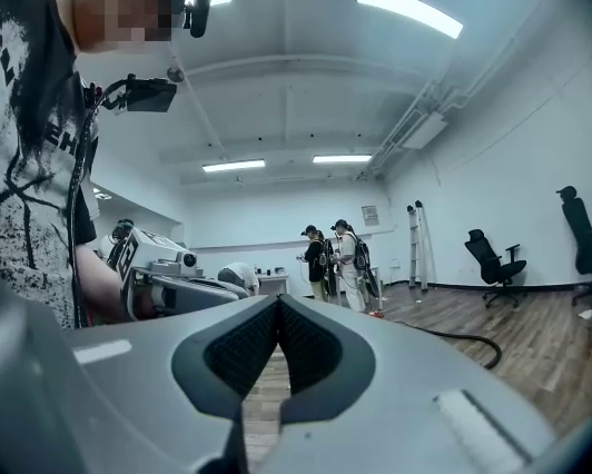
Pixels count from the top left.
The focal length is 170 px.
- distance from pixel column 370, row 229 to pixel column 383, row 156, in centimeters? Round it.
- About 191 cm apart.
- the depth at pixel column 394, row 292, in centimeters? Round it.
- I'd say 360 cm.
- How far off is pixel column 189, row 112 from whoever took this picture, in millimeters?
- 1965 mm, roughly.
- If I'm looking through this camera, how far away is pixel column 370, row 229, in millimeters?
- Its depth is about 4392 mm.
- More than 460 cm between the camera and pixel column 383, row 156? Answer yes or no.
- no
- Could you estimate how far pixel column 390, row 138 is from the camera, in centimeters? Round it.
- It's 269 cm away.
